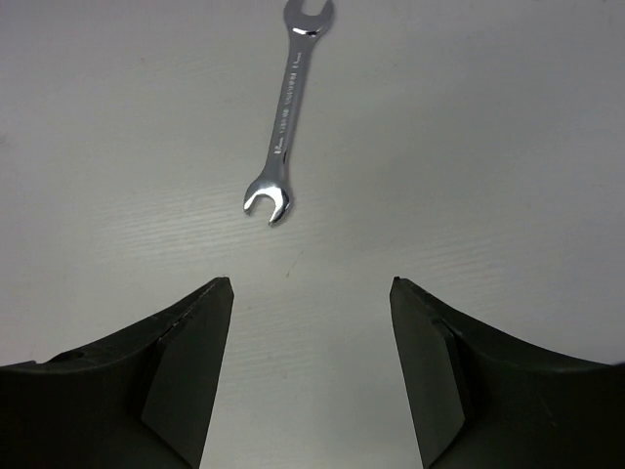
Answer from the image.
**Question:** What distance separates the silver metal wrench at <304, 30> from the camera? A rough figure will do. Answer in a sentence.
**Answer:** Relative to the camera, the silver metal wrench at <304, 30> sits at a depth of 29 cm.

